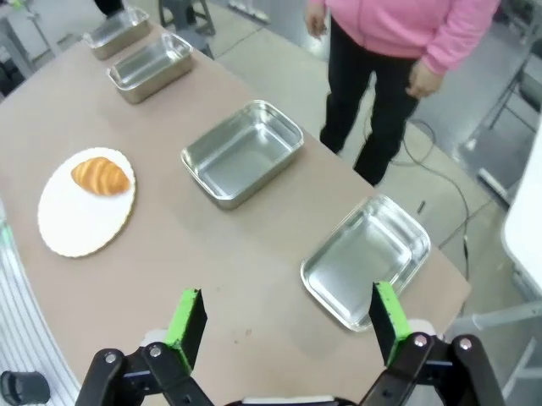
As far as I can tell, point (459,119) is 1.72 m from the camera.
As the crow flies, point (459,119) to point (265,133) is 1.79 m.
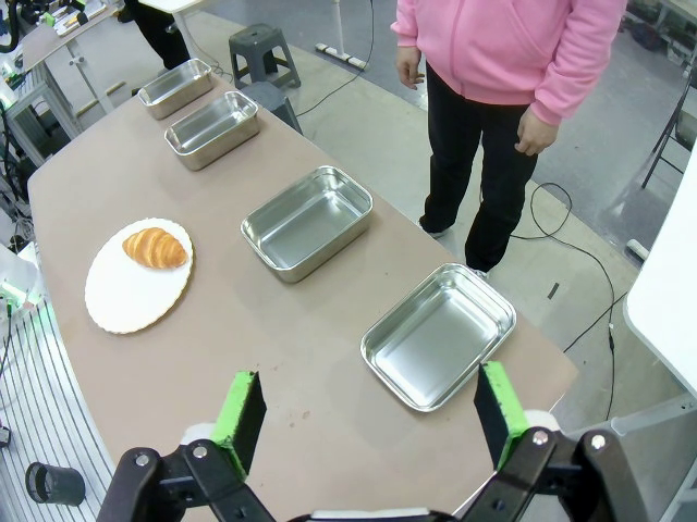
As far as I can tell, point (48,481) is 0.47 m from the camera.
As the crow flies, point (649,273) to point (48,481) is 1.11 m.
